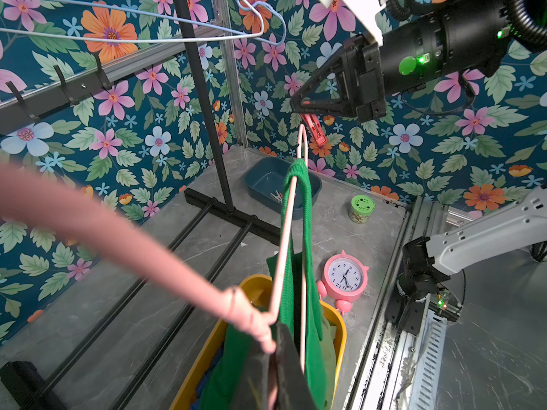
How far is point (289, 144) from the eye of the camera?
926mm

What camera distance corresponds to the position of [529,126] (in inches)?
19.54

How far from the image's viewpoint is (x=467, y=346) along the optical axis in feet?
1.586

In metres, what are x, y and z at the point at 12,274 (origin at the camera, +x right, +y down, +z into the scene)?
(-0.594, 0.148, 0.524)

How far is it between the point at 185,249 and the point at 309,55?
64.5 centimetres

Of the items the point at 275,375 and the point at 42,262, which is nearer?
the point at 275,375

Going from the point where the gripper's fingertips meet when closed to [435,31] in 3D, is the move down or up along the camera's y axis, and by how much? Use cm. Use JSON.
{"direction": "up", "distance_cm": 20.0}

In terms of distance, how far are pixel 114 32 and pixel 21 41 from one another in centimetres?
17.0

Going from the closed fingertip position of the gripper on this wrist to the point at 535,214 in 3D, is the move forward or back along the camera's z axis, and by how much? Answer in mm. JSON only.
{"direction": "forward", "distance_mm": 224}

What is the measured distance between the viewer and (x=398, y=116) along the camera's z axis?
0.646 m

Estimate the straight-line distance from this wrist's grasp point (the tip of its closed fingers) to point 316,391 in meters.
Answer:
0.062

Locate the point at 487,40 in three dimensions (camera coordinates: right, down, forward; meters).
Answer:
(0.189, -0.136, 0.200)

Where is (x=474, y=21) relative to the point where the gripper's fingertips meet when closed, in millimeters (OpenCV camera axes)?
(172, -199, 101)

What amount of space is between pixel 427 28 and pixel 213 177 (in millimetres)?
785

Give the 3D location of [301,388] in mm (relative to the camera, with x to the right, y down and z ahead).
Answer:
(8, 47, 62)

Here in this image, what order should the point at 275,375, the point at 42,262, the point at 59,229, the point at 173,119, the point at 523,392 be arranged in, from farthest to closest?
1. the point at 173,119
2. the point at 42,262
3. the point at 523,392
4. the point at 275,375
5. the point at 59,229

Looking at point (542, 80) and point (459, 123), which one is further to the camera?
point (459, 123)

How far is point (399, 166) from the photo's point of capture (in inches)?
28.81

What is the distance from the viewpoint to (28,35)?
418 mm

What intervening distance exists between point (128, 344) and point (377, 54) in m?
0.685

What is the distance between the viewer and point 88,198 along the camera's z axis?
0.039 meters

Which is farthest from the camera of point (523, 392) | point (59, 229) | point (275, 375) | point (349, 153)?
point (349, 153)

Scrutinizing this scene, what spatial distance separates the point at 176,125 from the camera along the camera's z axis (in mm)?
751

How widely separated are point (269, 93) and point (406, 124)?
18.25 inches

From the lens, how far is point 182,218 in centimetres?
76.8

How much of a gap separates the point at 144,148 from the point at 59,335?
1.599 ft
